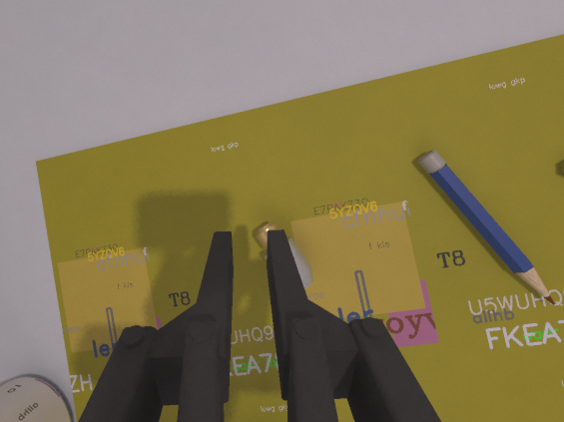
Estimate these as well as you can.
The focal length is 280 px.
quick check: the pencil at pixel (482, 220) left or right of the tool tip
right
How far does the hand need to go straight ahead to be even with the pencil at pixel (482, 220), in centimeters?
3.9 cm
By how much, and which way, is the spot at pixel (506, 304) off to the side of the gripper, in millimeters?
143 mm right
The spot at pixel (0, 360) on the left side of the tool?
yes
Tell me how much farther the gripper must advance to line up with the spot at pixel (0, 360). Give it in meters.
0.047 m
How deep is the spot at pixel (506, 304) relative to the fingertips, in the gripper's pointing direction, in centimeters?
2.3 cm
